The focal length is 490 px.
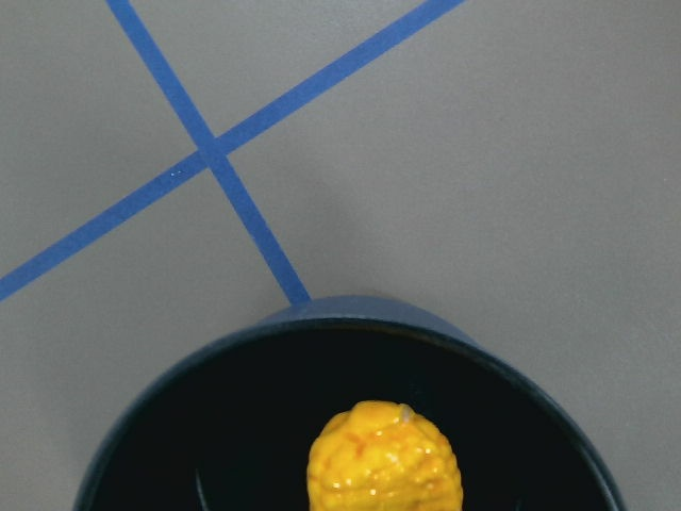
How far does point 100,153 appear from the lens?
247 mm

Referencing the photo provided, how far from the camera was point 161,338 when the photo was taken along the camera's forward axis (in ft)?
0.803

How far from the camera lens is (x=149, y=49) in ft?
0.804

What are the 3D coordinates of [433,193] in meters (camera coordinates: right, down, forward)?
(0.044, -0.029, 0.233)

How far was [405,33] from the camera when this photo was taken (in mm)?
234

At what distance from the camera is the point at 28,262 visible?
251mm

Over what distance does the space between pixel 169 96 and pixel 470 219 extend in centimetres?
16.0

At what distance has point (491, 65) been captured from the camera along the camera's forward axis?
9.09 inches

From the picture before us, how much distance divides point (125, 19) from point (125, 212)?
0.318ft

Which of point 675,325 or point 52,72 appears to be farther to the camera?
point 52,72

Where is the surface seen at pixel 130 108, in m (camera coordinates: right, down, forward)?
(-0.105, -0.073, 0.246)

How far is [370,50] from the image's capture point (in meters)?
0.236

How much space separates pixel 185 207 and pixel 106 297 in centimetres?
6.1

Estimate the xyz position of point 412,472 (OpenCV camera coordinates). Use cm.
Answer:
(2.2, 6.7, 15.1)

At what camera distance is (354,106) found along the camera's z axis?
0.776 feet

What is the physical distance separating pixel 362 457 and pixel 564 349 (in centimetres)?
12.5

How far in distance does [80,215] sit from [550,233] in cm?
23.1

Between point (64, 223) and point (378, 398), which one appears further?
point (64, 223)

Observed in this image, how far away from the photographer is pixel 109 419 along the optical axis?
0.811ft

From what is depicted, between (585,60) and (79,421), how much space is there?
11.93 inches

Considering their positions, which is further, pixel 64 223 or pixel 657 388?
pixel 64 223
